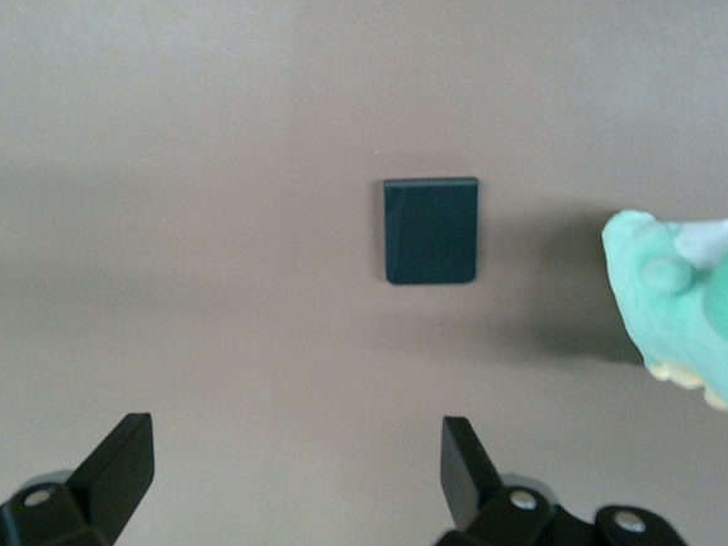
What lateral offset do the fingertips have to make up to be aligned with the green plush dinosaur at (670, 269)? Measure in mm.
218 mm to the right.

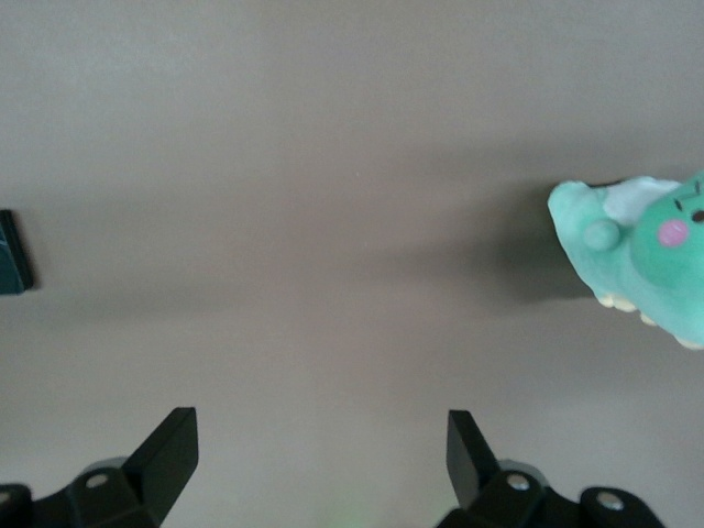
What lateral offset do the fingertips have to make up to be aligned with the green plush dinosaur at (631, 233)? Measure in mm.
216 mm to the right.

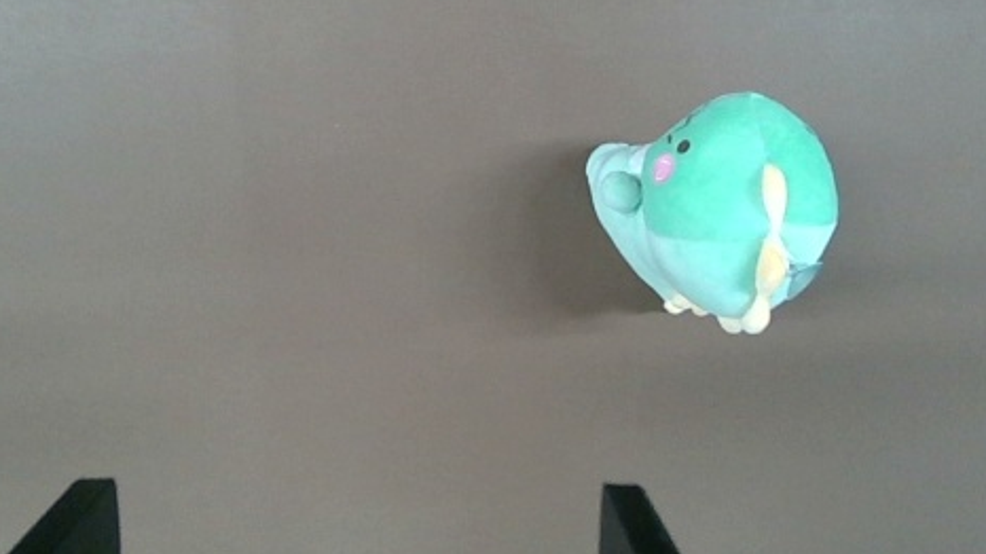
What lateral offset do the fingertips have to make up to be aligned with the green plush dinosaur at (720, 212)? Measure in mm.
172 mm to the right.

